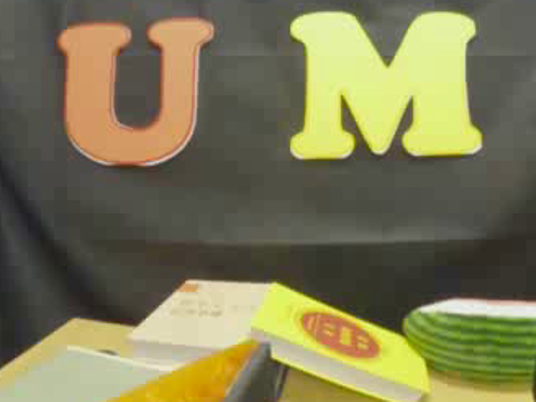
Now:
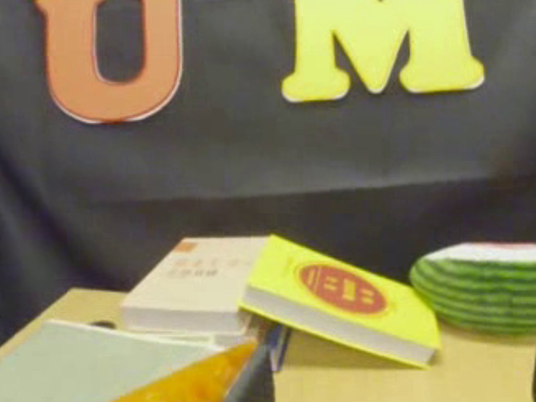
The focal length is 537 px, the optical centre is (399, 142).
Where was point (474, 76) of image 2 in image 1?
[472, 142]
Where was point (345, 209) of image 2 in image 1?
[344, 263]
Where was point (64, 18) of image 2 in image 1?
[85, 61]
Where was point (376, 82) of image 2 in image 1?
[379, 144]
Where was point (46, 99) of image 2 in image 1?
[62, 137]
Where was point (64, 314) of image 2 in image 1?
[68, 339]
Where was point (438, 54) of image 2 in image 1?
[439, 121]
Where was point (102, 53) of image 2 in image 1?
[119, 98]
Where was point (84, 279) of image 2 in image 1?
[88, 310]
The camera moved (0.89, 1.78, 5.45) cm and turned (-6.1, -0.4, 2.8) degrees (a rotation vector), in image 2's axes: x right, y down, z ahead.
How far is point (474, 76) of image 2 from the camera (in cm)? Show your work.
In image 1: (472, 142)
Lens distortion: too large to triangulate
Depth by eye: about 95.3 cm
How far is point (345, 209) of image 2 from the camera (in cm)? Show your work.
In image 1: (344, 263)
Lens distortion: too large to triangulate
Depth by eye: about 95.2 cm
